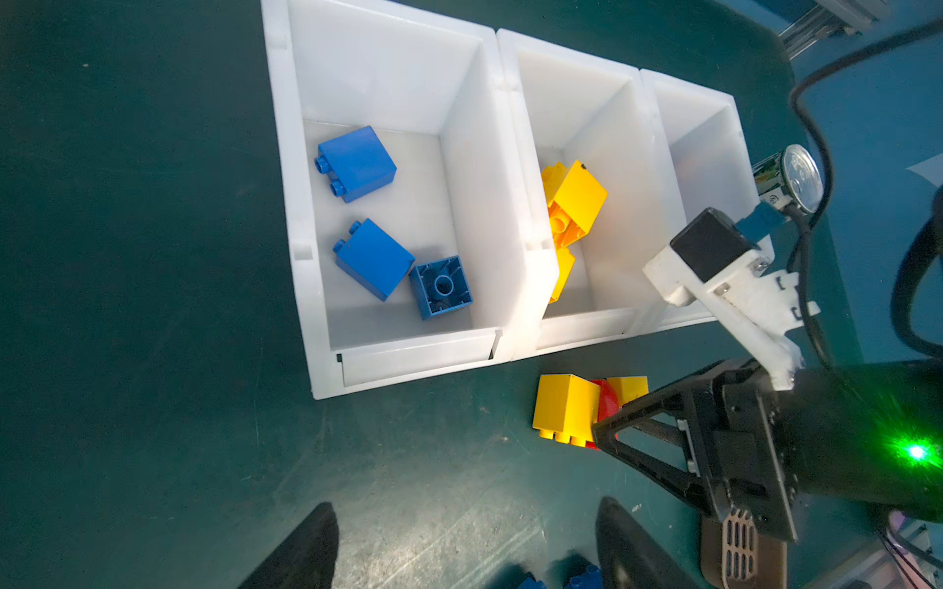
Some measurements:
Prompt: How far should the jaws open to grab the blue lego seen at 358,166 (inches)? Answer in JSON.
Response: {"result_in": 1.6}

Prompt: Estimate how far the blue brick seen at 437,281 lies from the blue lego seen at 358,166 in the physical scene. Answer in inches. Answer in JSON.
Response: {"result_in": 3.3}

Prompt: the blue brick seen at 437,281 how wide
Answer in inches. Answer in JSON.
Response: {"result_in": 1.4}

Prompt: Between the blue lego seen at 358,166 and the can, which is nearer the lens? Answer in JSON.
Response: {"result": "blue lego"}

